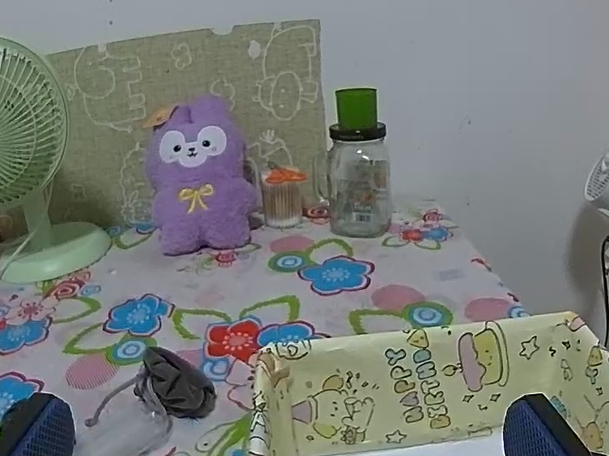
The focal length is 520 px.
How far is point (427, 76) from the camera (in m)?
0.727
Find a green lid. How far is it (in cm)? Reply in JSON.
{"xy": [356, 106], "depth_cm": 61.0}
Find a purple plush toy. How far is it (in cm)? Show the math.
Location: (193, 163)
Edges: (150, 181), (242, 168)
Size in the image = √((242 − 150)² + (181 − 168)²) = 93 px
True size ≈ 12.5 cm
Depth = focal length × true size ÷ size in the image = 520 × 12.5 ÷ 93 = 69.9 cm
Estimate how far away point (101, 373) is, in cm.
43.5
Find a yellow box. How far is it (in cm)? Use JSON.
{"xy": [434, 385], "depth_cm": 29.3}
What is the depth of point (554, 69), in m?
0.722
